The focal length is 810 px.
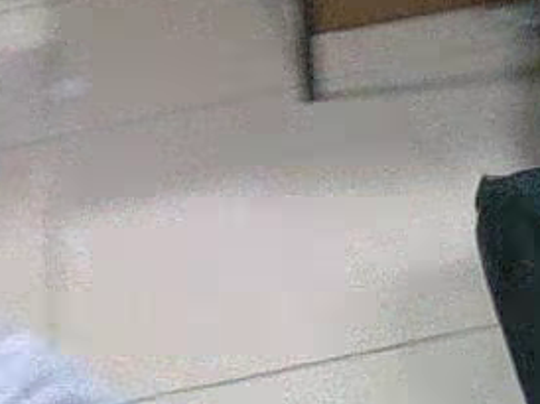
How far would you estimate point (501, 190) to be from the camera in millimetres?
101

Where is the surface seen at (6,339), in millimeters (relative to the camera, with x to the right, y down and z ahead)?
(-161, 85, 485)

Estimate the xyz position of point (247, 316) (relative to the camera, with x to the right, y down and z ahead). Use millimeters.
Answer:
(-29, 132, 955)

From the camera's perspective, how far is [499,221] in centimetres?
10.1

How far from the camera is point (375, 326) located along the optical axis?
3.051ft

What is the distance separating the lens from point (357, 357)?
90.0 cm

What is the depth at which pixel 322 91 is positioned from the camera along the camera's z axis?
1299mm

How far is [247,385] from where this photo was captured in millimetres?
883

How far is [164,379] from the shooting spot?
896 millimetres

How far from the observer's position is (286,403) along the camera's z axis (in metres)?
0.86

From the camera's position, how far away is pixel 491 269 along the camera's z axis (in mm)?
107
